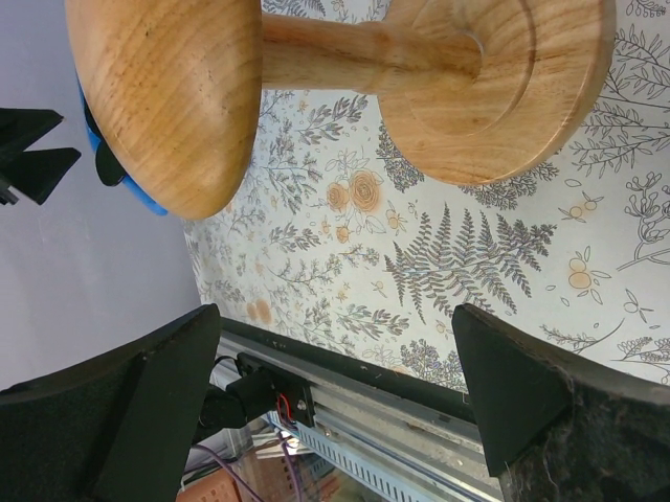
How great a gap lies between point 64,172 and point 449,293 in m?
0.466

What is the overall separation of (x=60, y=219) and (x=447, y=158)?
0.701 m

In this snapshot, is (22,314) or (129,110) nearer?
(129,110)

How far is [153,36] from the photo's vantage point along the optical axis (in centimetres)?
10.4

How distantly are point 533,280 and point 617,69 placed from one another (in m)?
0.133

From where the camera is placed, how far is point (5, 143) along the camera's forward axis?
1.260 feet

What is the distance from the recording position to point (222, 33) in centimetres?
9.9

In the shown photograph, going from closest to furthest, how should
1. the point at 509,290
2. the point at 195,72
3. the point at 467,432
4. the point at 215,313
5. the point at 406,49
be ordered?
the point at 195,72 → the point at 215,313 → the point at 406,49 → the point at 509,290 → the point at 467,432

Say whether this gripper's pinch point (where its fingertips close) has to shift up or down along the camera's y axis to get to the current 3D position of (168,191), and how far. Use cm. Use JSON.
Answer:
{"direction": "up", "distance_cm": 4.0}

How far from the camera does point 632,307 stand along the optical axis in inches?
9.31

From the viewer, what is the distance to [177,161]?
0.124 meters

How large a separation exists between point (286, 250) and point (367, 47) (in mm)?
348

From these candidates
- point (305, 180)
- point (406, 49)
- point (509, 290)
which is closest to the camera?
point (406, 49)

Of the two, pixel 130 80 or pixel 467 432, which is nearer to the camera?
pixel 130 80

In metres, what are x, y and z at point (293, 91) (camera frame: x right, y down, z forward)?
(-0.047, -0.171, 0.423)

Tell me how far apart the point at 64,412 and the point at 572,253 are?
27.0 centimetres

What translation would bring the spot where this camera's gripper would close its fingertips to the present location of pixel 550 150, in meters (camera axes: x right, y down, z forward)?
(0.123, -0.080, 0.085)

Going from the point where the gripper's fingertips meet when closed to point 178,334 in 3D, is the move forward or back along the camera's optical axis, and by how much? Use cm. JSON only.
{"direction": "back", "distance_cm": 3.7}

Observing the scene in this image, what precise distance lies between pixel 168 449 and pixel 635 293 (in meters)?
0.252

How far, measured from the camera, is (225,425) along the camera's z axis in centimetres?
54.0

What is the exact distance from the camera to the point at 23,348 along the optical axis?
68.2 centimetres

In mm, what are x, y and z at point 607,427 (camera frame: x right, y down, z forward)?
(42, 27, 64)

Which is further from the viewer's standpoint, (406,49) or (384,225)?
(384,225)

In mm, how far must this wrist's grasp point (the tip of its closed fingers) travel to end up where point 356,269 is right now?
269

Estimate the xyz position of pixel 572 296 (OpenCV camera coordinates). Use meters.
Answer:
(0.150, 0.026, 0.261)

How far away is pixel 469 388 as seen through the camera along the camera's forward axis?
13.2 centimetres

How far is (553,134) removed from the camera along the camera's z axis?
0.225 meters
